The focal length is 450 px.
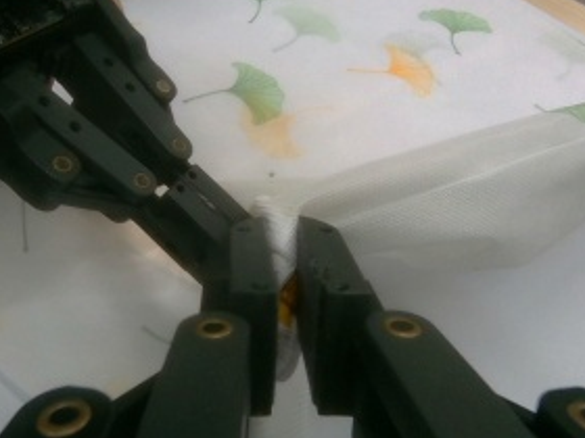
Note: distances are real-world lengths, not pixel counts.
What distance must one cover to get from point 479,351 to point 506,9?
0.983 feet

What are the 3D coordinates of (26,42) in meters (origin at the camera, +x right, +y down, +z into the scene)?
(-0.071, -0.047, 0.113)

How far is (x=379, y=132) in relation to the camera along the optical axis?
0.904 feet

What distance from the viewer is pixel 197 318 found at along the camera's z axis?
7.4 centimetres

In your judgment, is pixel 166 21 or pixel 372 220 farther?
pixel 166 21

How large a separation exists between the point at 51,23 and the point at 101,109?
1.14 inches

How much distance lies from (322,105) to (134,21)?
14.0 cm

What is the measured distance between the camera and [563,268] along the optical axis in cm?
24.6

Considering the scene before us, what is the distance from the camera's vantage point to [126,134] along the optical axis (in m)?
0.140

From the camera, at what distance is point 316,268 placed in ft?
0.285

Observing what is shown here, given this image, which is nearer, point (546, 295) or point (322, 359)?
point (322, 359)

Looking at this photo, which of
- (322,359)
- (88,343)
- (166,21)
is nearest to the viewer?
(322,359)

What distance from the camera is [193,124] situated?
25.1cm

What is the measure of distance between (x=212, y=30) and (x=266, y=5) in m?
0.052

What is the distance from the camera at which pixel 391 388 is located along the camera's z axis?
0.205ft

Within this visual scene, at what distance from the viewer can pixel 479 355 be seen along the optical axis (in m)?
0.210

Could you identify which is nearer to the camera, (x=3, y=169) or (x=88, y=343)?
(x=3, y=169)

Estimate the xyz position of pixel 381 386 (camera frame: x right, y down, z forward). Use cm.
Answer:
(1.2, 2.4, 6.5)

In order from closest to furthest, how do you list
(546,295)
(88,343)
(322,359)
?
(322,359) → (88,343) → (546,295)

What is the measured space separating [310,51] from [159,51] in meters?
0.100

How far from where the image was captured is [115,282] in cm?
18.7

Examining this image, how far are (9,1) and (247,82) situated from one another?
0.581ft

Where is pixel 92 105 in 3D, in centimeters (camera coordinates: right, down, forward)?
(-6.4, -3.7, 13.9)
